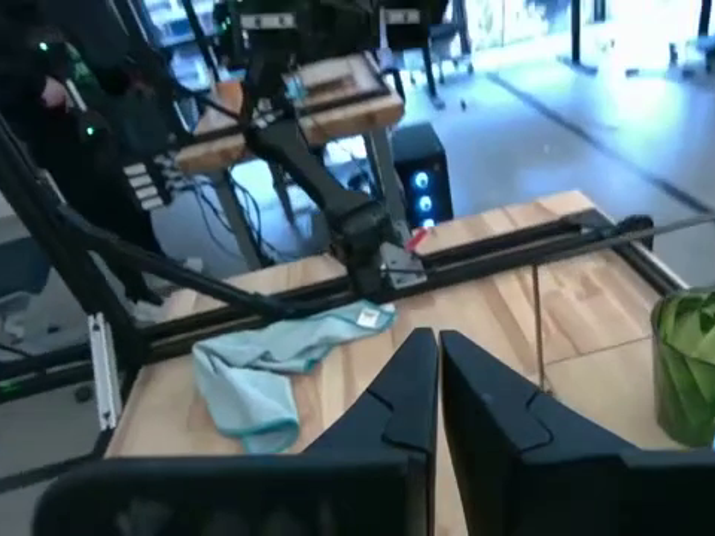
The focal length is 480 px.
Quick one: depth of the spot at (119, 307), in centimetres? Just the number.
69.4

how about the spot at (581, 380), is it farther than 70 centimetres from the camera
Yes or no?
No.

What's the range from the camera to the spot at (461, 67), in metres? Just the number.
4.450

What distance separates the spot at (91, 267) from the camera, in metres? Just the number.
0.653

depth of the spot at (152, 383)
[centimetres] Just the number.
70.1

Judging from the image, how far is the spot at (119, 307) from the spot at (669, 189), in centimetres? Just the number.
246.5

